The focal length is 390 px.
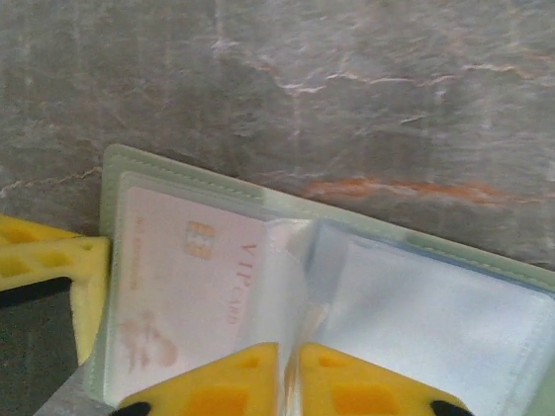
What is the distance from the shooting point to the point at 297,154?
11.5cm

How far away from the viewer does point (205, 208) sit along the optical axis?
0.413 ft

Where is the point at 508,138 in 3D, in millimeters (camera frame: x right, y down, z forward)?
(59, -18, 98)

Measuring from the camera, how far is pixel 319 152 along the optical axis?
113 millimetres

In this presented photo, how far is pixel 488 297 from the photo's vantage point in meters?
0.105

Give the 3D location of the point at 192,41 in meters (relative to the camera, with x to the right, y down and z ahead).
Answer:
(-0.025, -0.050, 0.117)

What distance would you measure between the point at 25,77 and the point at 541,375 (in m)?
0.193

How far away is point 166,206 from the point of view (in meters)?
0.131

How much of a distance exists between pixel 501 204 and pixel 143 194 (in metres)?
0.110

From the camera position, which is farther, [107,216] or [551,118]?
[107,216]

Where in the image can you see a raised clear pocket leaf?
(299, 278)

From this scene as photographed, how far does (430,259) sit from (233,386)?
6.6 centimetres

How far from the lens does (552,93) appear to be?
0.092 m

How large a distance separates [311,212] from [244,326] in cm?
4.4

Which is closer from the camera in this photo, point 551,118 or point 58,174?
point 551,118

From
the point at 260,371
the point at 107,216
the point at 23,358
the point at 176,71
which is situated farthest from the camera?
the point at 107,216

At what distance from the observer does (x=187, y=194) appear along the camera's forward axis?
0.127 m

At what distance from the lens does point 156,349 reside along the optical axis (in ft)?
0.459
